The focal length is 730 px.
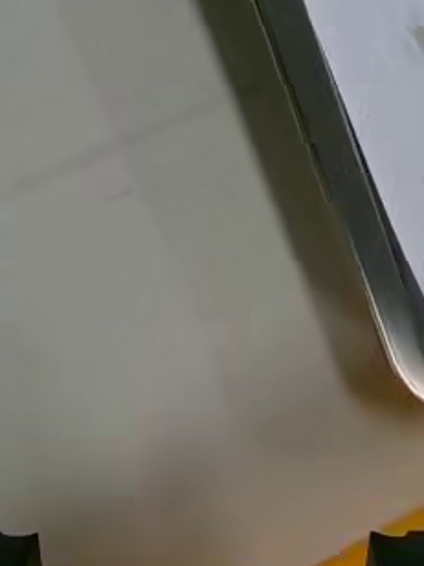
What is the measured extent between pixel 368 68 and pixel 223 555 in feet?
0.531

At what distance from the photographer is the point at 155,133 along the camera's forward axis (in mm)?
200

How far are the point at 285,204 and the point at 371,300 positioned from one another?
38 mm

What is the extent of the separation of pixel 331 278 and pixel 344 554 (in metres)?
0.098

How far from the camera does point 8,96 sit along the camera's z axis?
0.185 metres

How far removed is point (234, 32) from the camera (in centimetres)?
19.7

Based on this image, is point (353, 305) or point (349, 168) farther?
point (353, 305)

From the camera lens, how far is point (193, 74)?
0.649ft

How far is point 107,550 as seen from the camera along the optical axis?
231mm

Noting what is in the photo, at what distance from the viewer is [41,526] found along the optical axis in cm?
22.2

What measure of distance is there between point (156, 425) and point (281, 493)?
52 millimetres

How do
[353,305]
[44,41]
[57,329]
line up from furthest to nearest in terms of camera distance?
[353,305]
[57,329]
[44,41]

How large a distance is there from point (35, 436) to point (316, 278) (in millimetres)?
95

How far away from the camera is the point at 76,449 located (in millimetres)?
217

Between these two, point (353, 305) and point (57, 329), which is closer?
point (57, 329)

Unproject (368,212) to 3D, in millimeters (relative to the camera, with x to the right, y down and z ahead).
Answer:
(45, -21, 208)

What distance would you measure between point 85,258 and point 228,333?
1.98 inches

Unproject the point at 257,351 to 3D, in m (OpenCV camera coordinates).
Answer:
(0.014, 0.021, 0.228)

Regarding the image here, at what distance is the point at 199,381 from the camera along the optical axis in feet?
0.739

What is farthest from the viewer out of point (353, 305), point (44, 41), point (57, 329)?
point (353, 305)

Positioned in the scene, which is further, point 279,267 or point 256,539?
point 256,539

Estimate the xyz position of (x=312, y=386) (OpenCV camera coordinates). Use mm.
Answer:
(32, 33, 238)

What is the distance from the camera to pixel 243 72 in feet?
0.659
